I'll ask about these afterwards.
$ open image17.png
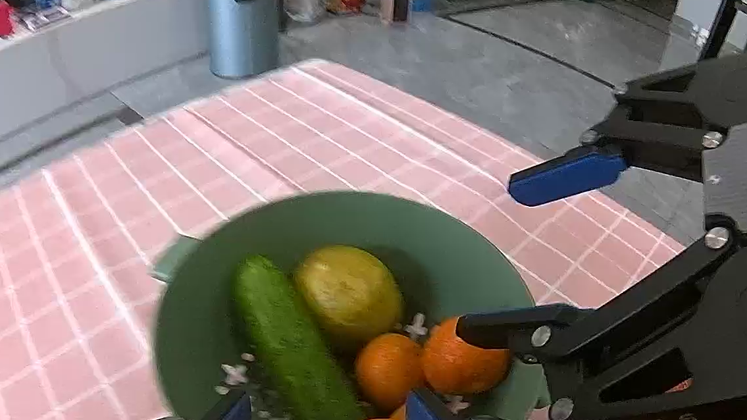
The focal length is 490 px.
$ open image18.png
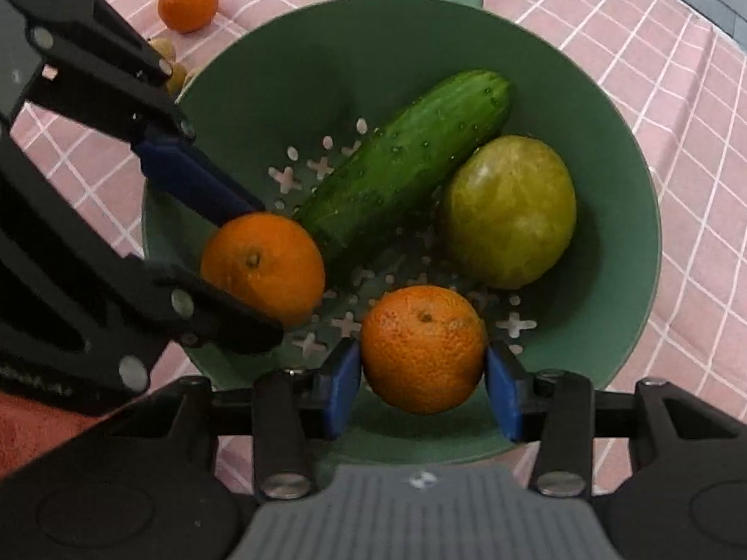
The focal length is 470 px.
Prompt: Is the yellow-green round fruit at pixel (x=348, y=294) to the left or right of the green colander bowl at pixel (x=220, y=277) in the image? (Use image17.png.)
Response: Right.

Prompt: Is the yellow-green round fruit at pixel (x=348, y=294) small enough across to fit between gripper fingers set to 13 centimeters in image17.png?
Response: Yes.

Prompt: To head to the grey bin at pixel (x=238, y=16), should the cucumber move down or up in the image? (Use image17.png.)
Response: Up.

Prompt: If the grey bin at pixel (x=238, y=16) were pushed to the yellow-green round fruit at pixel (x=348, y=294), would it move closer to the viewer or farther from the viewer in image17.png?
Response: Closer.

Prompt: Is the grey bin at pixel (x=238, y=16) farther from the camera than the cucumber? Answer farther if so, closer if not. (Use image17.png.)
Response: Farther.

